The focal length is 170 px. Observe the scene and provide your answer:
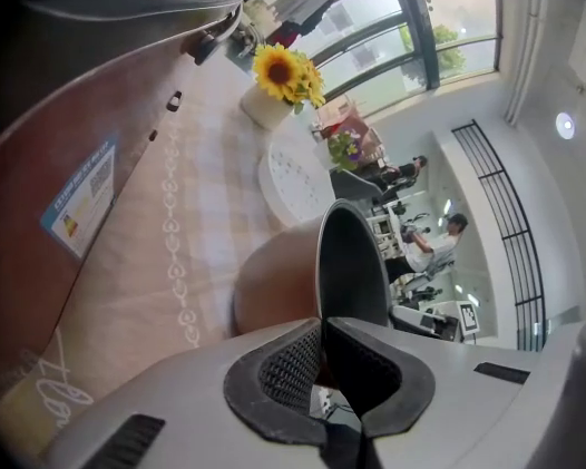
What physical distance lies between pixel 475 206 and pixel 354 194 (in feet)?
12.345

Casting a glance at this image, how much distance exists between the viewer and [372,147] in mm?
2620

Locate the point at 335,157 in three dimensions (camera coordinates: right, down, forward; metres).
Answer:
(0.109, -0.206, 0.418)

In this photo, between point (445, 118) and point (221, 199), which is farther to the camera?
point (445, 118)

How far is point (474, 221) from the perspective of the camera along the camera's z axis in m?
2.413

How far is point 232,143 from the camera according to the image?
0.269 m

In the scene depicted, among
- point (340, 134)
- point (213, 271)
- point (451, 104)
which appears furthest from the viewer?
point (451, 104)

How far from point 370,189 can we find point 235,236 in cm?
97.5

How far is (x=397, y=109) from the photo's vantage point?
108.86 inches

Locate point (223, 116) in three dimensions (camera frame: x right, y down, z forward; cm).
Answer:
(-13.1, -21.0, 26.6)

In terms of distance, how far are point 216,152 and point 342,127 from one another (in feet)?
7.876

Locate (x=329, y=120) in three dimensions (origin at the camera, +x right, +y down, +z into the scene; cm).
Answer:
(52.9, -184.5, 239.4)

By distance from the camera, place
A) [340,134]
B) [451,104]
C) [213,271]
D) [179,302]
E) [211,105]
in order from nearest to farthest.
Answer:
[179,302] → [213,271] → [211,105] → [340,134] → [451,104]

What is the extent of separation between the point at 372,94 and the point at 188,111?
4.079m

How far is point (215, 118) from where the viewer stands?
0.252 m

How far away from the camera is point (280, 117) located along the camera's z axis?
0.321 metres

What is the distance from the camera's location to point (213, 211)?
0.218m

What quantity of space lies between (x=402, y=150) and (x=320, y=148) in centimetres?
499.6

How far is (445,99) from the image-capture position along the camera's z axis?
217.9 cm

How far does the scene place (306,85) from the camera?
0.789 ft

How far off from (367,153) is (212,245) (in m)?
3.389

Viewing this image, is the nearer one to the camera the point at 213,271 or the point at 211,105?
the point at 213,271

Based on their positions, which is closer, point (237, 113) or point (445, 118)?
point (237, 113)
